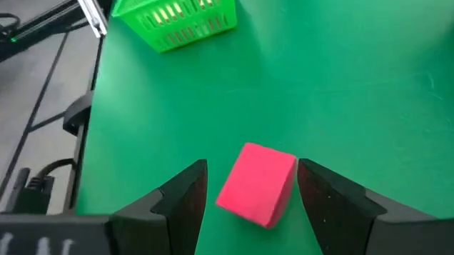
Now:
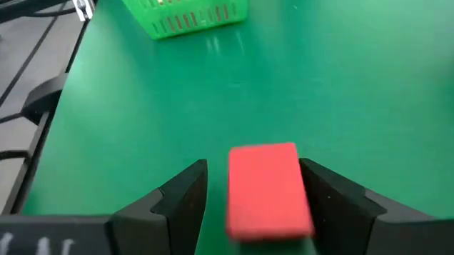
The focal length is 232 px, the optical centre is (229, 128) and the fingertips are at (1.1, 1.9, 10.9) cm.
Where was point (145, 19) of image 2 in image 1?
[150, 38]
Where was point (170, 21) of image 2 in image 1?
[170, 37]
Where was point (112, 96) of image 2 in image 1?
[132, 106]
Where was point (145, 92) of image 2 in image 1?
[158, 101]
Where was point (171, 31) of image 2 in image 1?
[173, 45]
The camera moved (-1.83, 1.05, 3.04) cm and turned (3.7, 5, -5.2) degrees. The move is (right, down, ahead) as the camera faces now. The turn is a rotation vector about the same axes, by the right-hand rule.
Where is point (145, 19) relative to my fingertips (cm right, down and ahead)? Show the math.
In image 1: (150, 38)
Lens distortion: small
Without the rotation = (150, 38) rotated by (-3.7, -5, 5.2) degrees = (137, 45)
Shift in y = 45 - 19 = 26 px
Pixels from centre = 45 - 128 = -83 px
Depth = (focal length * move down - pixels from centre * move ahead) / shift = (232 * 1.05 - (-83) * 3.04) / 26 = (243.6 - (-252.32)) / 26 = 495.92 / 26 = 19.1 cm
Right of the camera = (x - centre x) * depth / focal length = (145 - 229) * 19.1 / 232 = -6.9 cm
Down from the camera = (y - centre y) * depth / focal length = (19 - 128) * 19.1 / 232 = -9.0 cm
Offset = (right, down, depth) - fingertips = (-6.9, -9.0, 19.1) - (1.1, 1.9, 10.9) = (-8.0, -10.9, 8.2) cm
If I closed now, would that point be between the fingertips? no
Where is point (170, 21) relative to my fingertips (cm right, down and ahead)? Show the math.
In image 1: (170, 37)
Lens distortion: small
Without the rotation = (170, 37) rotated by (-3.7, -5, 5.2) degrees = (158, 46)
Shift in y = 46 - 21 = 25 px
Pixels from centre = 46 - 128 = -82 px
Depth = (focal length * move down - pixels from centre * move ahead) / shift = (232 * 1.05 - (-82) * 3.04) / 25 = (243.6 - (-249.28)) / 25 = 492.88 / 25 = 19.7 cm
Right of the camera = (x - centre x) * depth / focal length = (170 - 229) * 19.7 / 232 = -5.0 cm
Down from the camera = (y - centre y) * depth / focal length = (21 - 128) * 19.7 / 232 = -9.1 cm
Offset = (right, down, depth) - fingertips = (-5.0, -9.1, 19.7) - (1.1, 1.9, 10.9) = (-6.1, -11.0, 8.8) cm
If I closed now, would that point be between the fingertips? no
